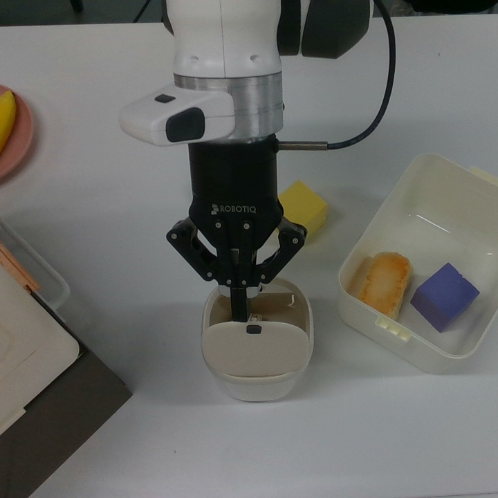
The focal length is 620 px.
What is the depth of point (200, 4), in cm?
44.5
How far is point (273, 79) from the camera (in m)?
0.484
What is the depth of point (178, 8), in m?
0.457
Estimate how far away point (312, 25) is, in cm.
53.5
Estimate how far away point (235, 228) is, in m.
0.545
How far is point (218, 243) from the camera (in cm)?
54.6
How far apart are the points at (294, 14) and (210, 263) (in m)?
0.234
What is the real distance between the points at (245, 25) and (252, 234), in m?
0.172
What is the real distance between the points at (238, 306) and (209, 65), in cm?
22.6
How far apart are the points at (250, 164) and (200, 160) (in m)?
0.041
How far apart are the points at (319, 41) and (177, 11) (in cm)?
14.0
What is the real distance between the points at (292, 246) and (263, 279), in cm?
4.2
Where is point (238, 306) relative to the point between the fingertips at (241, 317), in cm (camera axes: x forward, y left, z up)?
-1.2, 0.1, 1.2
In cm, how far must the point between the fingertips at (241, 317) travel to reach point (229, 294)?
3.0
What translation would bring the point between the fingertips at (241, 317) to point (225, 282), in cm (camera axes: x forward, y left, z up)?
-2.7, 1.3, 3.5
